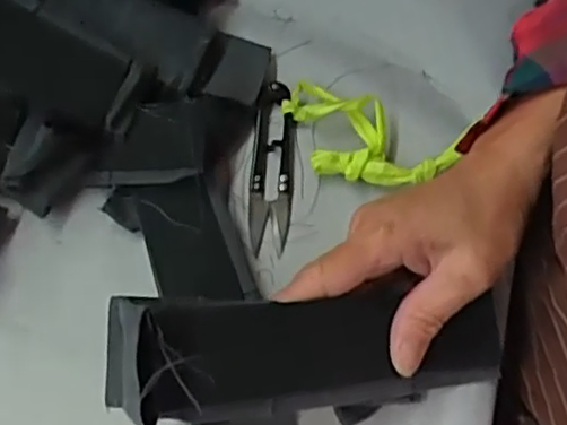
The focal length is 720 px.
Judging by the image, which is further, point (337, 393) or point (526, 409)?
point (526, 409)

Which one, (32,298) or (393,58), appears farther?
(393,58)

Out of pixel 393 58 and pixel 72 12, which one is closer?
pixel 72 12

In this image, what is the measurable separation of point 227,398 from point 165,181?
132 mm

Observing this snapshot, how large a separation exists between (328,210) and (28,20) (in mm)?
187

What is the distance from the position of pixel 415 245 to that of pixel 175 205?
12.5cm

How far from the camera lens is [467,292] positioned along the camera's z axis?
0.330 metres

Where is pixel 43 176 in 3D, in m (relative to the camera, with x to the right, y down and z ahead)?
(-0.124, -0.019, 0.370)

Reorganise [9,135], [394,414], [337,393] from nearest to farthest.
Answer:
[337,393], [394,414], [9,135]

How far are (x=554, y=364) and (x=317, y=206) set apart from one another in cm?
14.9

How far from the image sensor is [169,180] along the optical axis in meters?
0.377

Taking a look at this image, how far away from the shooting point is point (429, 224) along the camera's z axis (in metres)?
0.329

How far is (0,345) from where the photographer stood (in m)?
0.357

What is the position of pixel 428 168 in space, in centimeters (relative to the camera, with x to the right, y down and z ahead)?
(8.0, -2.4, 39.9)

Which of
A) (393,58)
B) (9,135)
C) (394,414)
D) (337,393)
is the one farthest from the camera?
(393,58)

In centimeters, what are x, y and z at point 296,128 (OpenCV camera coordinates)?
(0.7, -4.9, 41.6)

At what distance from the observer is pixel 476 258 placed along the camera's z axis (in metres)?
0.329

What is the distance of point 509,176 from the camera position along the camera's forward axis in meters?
0.344

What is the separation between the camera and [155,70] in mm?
388

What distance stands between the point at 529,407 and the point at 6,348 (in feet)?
0.914

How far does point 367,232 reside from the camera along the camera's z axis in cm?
33.1

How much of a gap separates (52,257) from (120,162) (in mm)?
60

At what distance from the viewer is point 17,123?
0.389 meters
